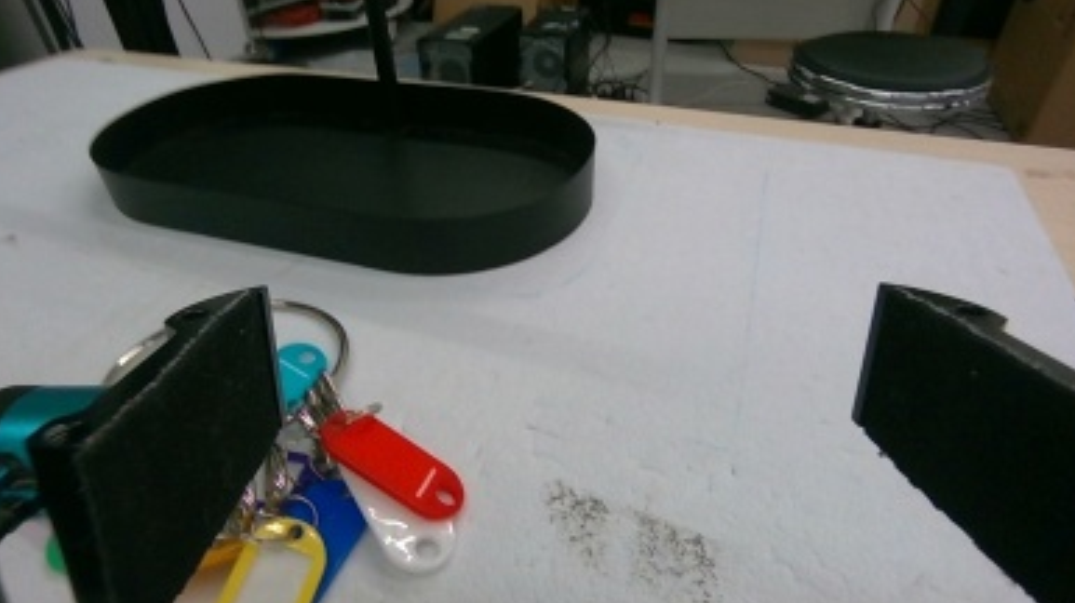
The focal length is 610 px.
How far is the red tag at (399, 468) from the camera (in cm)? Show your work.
Physical size ≈ 4.8 cm
Opposite edges: (326, 419), (458, 508)
Size in the image = √((458 − 326)² + (508 − 419)²) = 159 px
Distance from the camera = focal length × physical size ÷ size in the image = 610 × 4.8 ÷ 159 = 18.4 cm
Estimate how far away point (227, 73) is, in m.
0.537
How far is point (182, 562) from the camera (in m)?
0.067
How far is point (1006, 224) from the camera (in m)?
0.288
